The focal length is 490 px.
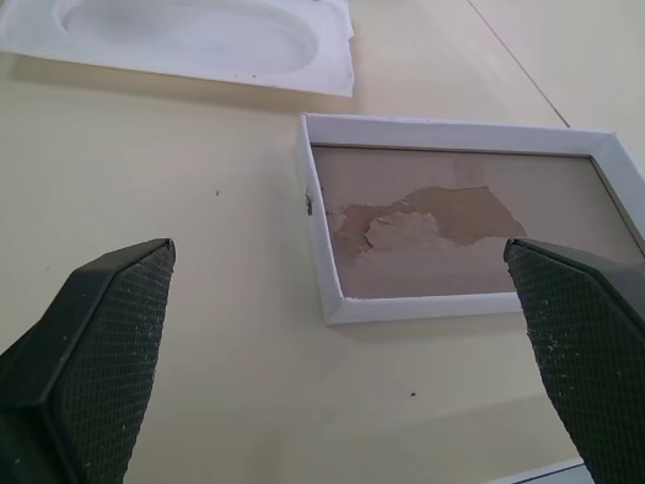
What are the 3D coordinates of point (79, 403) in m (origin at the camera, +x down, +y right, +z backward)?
(0.020, -0.031, -0.060)

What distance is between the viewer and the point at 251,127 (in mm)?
229

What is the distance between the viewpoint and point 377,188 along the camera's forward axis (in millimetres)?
224

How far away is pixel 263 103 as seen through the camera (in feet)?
0.782

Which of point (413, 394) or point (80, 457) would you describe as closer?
point (80, 457)

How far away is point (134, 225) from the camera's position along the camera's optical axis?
0.184 metres

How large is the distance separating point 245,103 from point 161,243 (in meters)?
0.156

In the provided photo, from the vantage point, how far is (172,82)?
9.09 inches

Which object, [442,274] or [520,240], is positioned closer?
[520,240]

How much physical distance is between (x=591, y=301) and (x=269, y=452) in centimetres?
11.0

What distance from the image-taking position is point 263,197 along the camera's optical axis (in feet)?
0.691

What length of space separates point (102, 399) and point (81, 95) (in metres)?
0.187

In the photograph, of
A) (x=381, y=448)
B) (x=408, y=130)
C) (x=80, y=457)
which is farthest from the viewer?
(x=408, y=130)

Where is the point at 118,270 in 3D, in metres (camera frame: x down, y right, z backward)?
(0.004, -0.032, -0.074)

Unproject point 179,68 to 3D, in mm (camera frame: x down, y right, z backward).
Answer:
(-84, -69, -227)

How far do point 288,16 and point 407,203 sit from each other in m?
0.131

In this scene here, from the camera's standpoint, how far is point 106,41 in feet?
0.738

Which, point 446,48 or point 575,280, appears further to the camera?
point 446,48

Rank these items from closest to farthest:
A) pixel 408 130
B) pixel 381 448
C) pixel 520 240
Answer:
pixel 520 240 < pixel 381 448 < pixel 408 130

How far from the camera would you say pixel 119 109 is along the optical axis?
21.3 centimetres

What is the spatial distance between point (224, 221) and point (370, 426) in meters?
0.096

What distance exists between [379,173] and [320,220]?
5.1 cm

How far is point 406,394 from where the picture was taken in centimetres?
17.6
